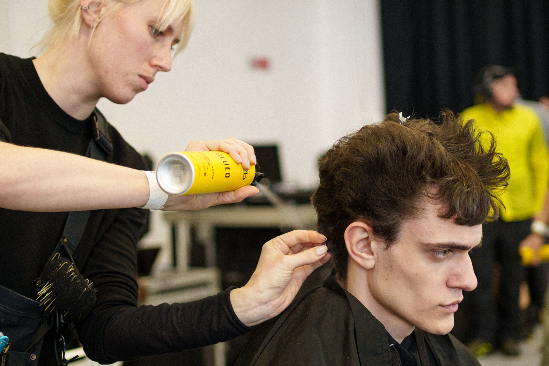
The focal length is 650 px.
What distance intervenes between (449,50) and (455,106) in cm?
56

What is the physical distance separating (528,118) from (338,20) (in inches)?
110

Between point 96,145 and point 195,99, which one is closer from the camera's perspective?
point 96,145

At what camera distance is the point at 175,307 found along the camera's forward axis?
1.11 meters

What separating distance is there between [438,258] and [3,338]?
2.54 feet

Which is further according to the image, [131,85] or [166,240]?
[166,240]

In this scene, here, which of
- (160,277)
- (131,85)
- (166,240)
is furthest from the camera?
(166,240)

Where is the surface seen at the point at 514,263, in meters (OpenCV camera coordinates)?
(1.50, 0.51, 4.23)

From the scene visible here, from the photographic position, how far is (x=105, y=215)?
4.05 feet

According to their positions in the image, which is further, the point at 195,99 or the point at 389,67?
the point at 389,67

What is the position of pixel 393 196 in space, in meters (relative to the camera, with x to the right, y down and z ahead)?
(0.22, 0.02, 1.23)

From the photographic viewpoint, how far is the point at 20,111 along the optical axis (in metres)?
1.10

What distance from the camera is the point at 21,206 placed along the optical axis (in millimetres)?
799

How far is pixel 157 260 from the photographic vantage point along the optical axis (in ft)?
13.3

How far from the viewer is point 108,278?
47.8 inches

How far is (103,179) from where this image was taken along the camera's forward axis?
2.69 feet

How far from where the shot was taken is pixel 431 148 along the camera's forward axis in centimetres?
123

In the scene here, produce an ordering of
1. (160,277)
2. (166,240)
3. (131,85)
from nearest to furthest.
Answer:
(131,85)
(160,277)
(166,240)

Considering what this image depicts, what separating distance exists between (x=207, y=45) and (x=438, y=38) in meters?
2.49

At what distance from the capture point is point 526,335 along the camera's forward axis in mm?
4484

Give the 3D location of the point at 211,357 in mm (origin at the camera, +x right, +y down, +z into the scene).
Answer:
(-347, 958, 3555)

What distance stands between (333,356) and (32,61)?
0.76m

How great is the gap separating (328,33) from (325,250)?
5667 millimetres
